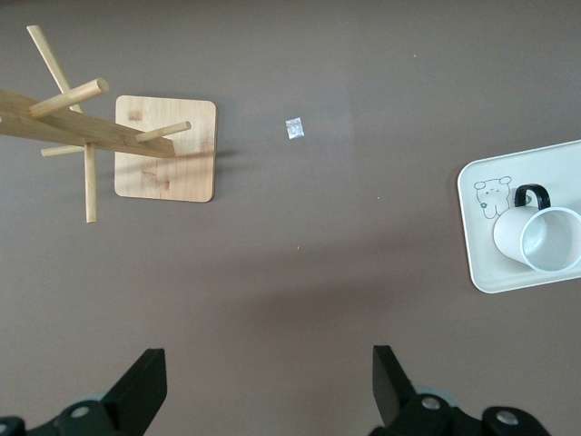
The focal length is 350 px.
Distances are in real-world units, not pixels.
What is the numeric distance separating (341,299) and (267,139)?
11.45 inches

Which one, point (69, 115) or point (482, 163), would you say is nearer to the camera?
point (69, 115)

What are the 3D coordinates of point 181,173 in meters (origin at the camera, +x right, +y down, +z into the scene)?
(-0.182, -0.077, 0.569)

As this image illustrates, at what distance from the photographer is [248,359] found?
1.990 feet

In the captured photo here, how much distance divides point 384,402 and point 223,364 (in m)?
0.54

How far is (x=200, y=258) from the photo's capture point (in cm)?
58.9

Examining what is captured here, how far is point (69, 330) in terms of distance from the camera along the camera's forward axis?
1.998 ft

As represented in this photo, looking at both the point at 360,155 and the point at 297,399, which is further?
the point at 297,399

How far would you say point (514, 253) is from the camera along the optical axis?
538 mm

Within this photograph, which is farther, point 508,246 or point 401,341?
point 401,341

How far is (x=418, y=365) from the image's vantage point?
0.60 meters

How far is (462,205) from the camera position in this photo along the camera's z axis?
1.864ft

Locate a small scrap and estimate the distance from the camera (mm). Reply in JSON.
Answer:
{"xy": [294, 128], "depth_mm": 562}

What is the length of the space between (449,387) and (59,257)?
70.7cm

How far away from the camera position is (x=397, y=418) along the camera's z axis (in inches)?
3.91

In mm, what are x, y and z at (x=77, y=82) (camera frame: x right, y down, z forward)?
(-348, -225, 563)

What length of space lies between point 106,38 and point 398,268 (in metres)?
0.60

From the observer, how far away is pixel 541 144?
1.826 feet
